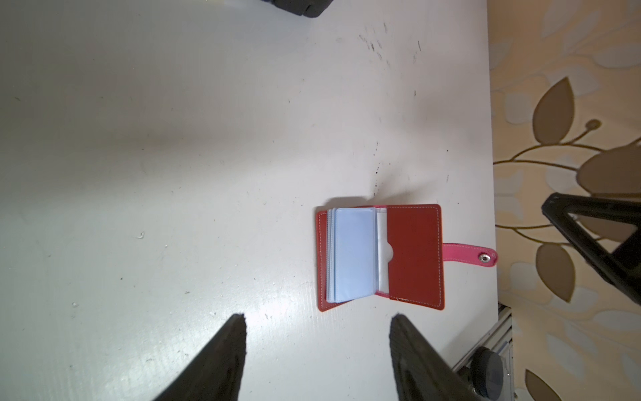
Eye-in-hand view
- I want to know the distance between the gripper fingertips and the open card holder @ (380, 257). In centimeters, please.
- ~18.9 centimeters.
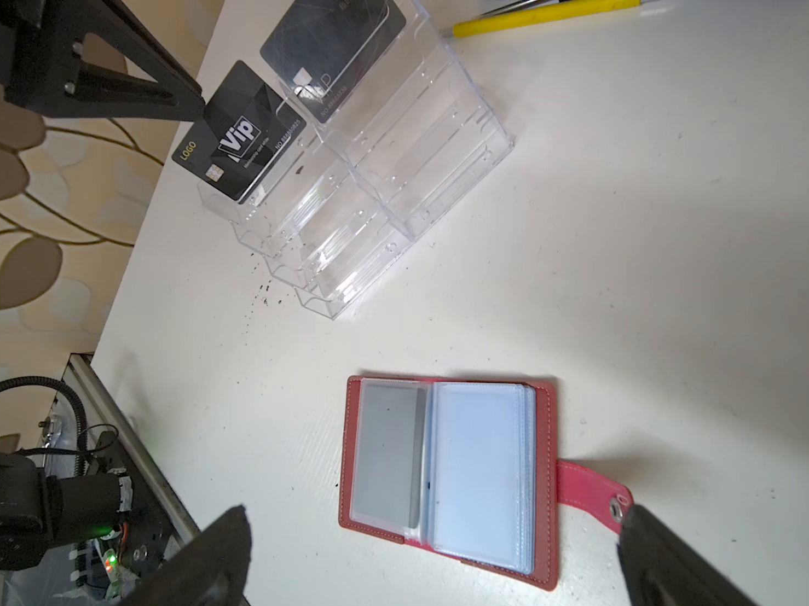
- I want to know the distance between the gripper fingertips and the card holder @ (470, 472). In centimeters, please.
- ~13.8 centimeters.
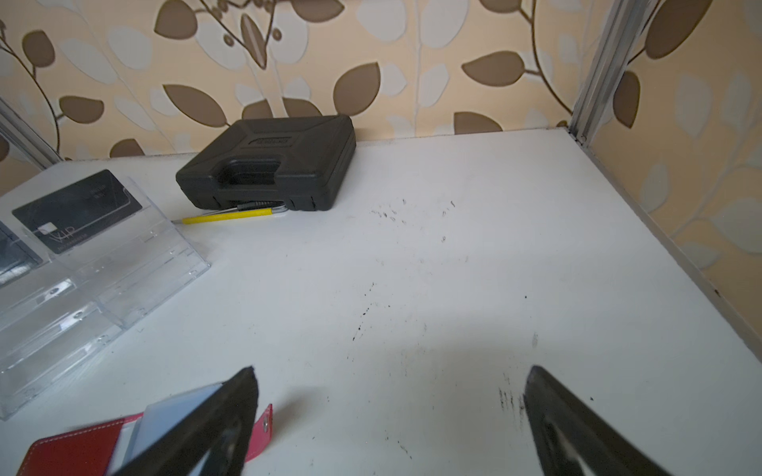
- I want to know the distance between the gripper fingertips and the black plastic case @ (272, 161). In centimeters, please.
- ~37.7 centimeters.
